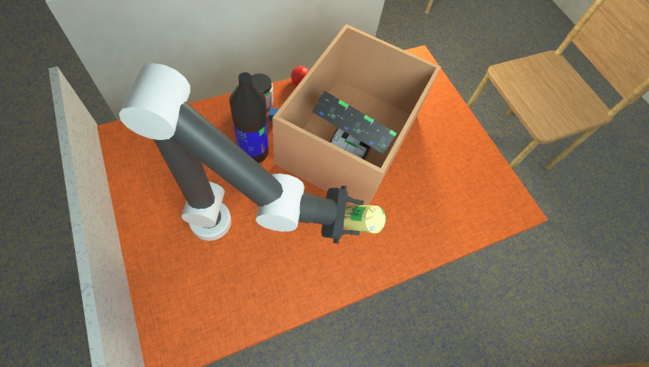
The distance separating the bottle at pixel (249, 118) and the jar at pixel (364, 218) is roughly 373 millimetres.
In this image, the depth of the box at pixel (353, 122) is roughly 967 millimetres.
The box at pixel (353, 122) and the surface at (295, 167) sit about 229 millimetres from each other.
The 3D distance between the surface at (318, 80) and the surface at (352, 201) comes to 425 millimetres.
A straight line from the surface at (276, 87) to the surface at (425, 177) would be 556 millimetres long.
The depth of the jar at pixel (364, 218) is 843 millimetres.
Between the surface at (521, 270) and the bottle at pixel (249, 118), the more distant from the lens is the surface at (521, 270).
